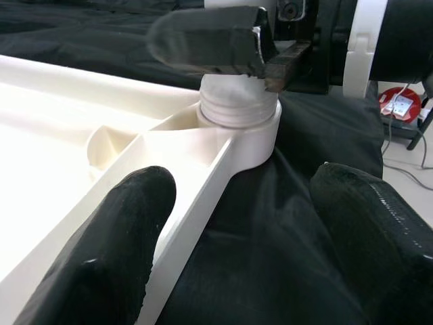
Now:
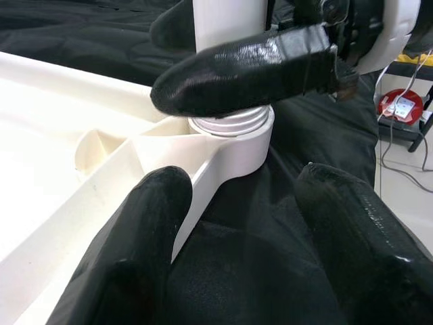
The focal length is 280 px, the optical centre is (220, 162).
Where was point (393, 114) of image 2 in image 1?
[391, 112]
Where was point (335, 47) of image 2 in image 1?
moved
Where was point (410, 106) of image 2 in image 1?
[408, 104]
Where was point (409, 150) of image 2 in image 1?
[408, 148]
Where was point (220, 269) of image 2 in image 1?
[227, 280]
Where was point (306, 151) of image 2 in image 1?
[310, 153]
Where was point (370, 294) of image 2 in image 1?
on the gripper
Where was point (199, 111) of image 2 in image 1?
moved
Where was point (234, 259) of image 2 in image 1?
[241, 269]
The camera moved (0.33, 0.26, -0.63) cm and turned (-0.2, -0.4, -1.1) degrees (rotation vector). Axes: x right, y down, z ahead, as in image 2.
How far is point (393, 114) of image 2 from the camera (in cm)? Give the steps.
In image 1: (391, 112)
Lens distortion: small
Without the rotation = (391, 112) rotated by (0.2, 0.4, 1.1) degrees = (395, 114)
Disparity in x = 395 - 393 = 2 px, too small to triangulate
Depth ≈ 94.7 cm
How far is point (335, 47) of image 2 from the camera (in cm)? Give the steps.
In image 1: it moved, so can't triangulate
Depth ≈ 10.2 cm
